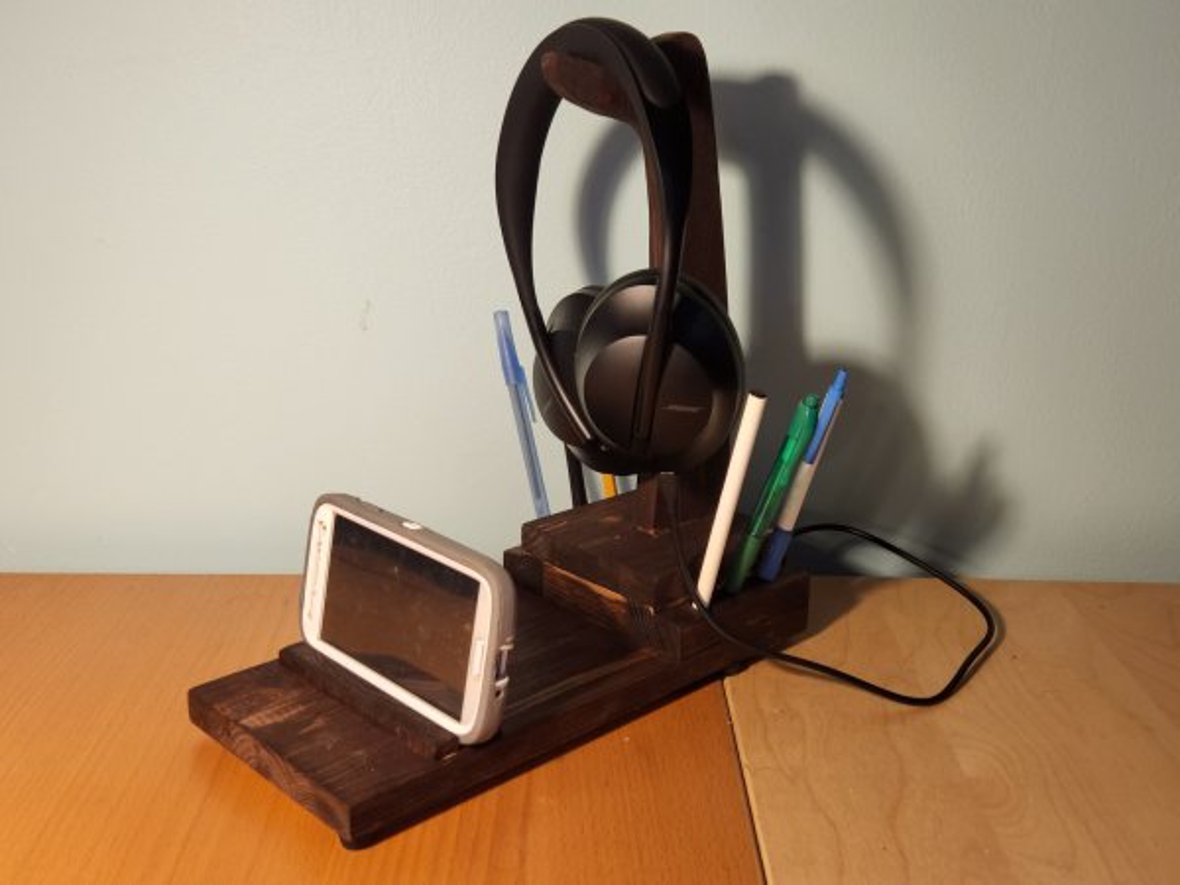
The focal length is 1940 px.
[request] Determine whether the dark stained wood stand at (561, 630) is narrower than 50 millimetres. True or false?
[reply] false
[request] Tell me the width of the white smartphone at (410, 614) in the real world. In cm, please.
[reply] Something like 7.3 centimetres.
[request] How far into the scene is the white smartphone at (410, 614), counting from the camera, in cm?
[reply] Roughly 82.7 centimetres.
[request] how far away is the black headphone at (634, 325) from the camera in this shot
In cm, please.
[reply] The black headphone at (634, 325) sits about 85.6 centimetres away.
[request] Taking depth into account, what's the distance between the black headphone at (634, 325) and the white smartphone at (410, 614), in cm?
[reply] I'd say 16.0 centimetres.
